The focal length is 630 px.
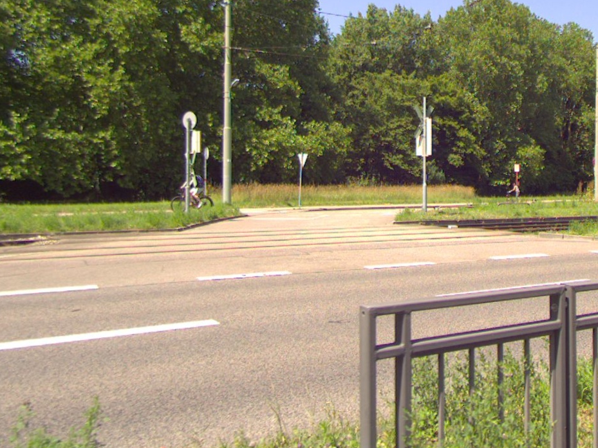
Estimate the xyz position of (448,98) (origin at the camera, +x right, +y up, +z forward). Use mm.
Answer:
(14771, 11948, 60668)

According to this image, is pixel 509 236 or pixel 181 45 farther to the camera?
pixel 181 45

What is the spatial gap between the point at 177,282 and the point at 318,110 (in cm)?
4215

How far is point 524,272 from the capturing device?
1007 centimetres

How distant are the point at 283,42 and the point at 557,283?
138ft

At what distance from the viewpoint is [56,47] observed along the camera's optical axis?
35796mm

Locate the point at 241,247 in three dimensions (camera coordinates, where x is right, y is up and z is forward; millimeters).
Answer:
(-1114, -448, 13139)

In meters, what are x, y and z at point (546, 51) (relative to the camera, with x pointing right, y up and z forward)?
(30.83, 20.71, 74.51)

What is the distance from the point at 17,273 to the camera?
1042 centimetres

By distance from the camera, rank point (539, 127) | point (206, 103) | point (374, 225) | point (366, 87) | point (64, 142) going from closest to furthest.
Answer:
point (374, 225) < point (64, 142) < point (206, 103) < point (366, 87) < point (539, 127)

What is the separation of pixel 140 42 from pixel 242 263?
27760 millimetres

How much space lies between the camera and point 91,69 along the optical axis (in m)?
36.3

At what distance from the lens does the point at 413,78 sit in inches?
2408

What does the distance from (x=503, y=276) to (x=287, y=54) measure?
41999 millimetres

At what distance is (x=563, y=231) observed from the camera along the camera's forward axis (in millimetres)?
16613

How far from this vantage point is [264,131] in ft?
136

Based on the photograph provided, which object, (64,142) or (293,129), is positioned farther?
(293,129)

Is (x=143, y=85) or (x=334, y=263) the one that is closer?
(x=334, y=263)

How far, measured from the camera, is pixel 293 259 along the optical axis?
11896 millimetres

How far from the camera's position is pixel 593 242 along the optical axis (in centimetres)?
1443

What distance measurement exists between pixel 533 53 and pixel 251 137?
133ft

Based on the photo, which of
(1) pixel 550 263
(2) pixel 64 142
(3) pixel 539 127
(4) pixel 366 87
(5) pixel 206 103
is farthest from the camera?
(3) pixel 539 127

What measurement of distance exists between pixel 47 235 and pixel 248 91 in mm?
32353
